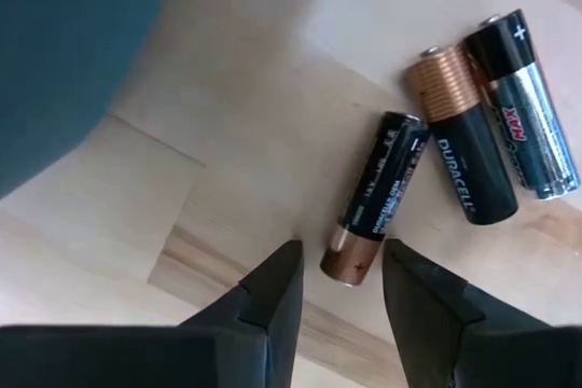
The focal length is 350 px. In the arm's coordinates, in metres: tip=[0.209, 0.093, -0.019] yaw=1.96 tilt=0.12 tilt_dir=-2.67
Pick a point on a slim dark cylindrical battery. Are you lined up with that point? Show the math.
Slim dark cylindrical battery: at (380, 196)
Going straight down, the gripper lands at: (338, 256)
Offset right in the picture: about 0.008 m
Offset up in the picture: about 0.023 m
Picture right, in the arm's axes = (cos(yaw), sin(yaw)) = (cos(1.96), sin(1.96)) = (-0.379, 0.925)
Picture up, in the arm's axes = (-sin(yaw), cos(yaw)) = (-0.925, -0.379)
Move = offset right * picture right + offset up * picture up = 0.008 * (-0.379, 0.925) + 0.023 * (-0.925, -0.379) = (-0.024, -0.001) m
Target = tip + move = (0.209, 0.093) + (-0.024, -0.001) = (0.185, 0.092) m
Length of the move = sqrt((-0.024)^2 + (-0.001)^2) = 0.024 m
Lined up (within 0.02 m)? 0.024 >= 0.02, so no
